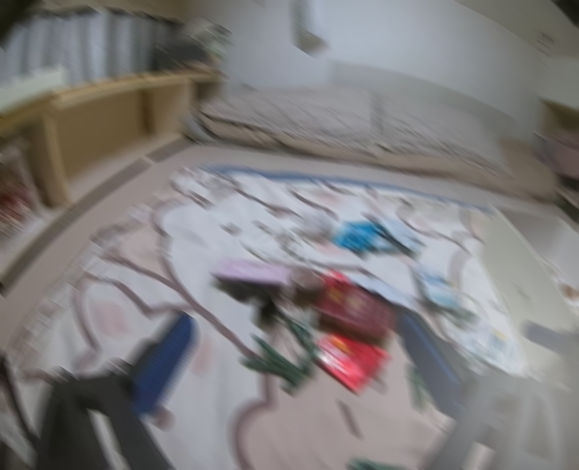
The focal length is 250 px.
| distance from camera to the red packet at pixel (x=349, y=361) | 22 cm |
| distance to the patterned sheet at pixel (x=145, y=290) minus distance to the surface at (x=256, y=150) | -61 cm |
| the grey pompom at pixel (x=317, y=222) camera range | 42 cm |
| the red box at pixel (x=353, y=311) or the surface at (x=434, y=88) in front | the red box at pixel (x=353, y=311) |
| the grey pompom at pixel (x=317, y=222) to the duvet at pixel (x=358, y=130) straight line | 61 cm |
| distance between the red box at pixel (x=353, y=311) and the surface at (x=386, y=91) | 119 cm |
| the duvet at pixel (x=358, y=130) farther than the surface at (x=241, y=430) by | 69 cm |
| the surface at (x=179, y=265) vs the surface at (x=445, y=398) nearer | the surface at (x=445, y=398) |
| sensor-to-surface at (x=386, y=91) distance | 102 cm |
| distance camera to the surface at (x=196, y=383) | 19 cm |
